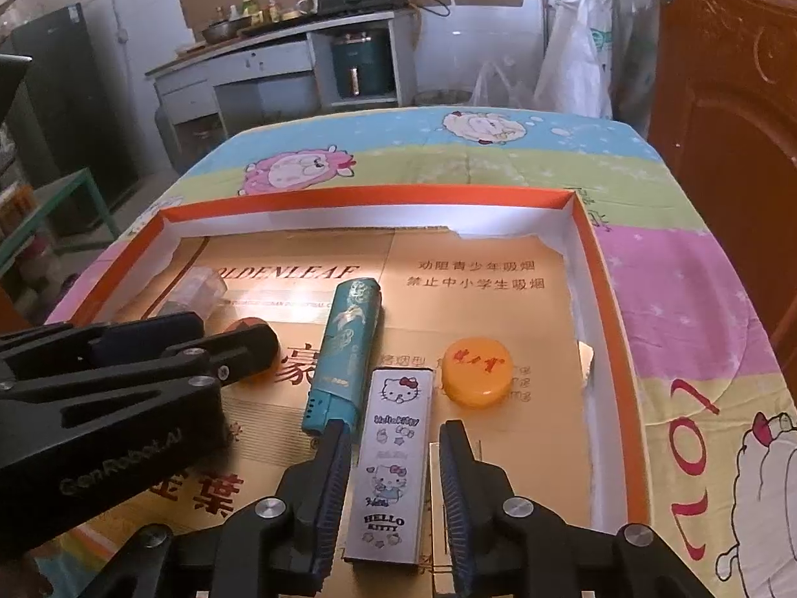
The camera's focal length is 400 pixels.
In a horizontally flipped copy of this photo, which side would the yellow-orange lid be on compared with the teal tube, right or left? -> left
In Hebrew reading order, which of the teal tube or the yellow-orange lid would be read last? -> the teal tube
